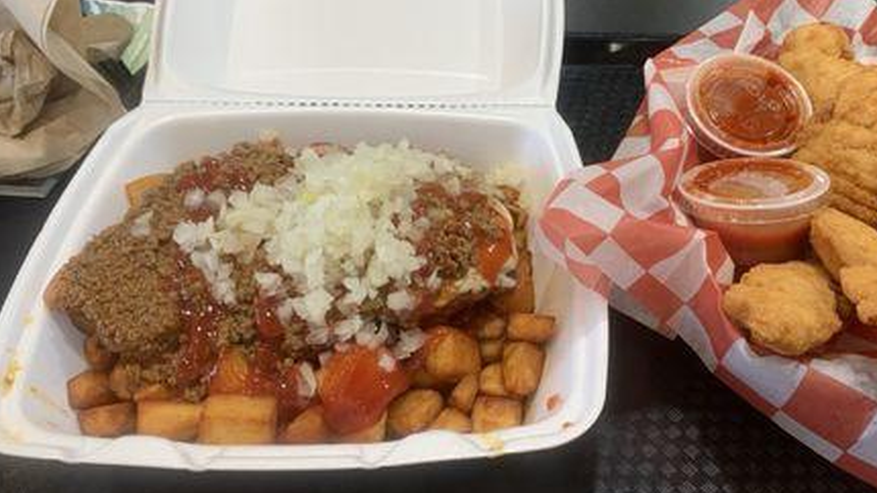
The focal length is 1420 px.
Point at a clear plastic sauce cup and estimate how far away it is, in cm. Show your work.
Position in the image: (755, 204)
Edges: (678, 194), (822, 204)
Apparent size = sqrt((822 - 678)^2 + (204 - 194)^2) = 144 px
Physical size: about 6.4 cm
Distance = focal length * physical size / apparent size = 1420 * 6.4 / 144 = 63.1 cm
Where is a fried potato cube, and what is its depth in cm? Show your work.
Position in the image: (237, 420)
Edges: (200, 422), (274, 416)
Apparent size = sqrt((274 - 200)^2 + (422 - 416)^2) = 74 px
Physical size: about 2.9 cm
Distance = focal length * physical size / apparent size = 1420 * 2.9 / 74 = 55.6 cm
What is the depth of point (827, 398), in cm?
57.4
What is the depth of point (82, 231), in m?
0.616
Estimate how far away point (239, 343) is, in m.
0.590
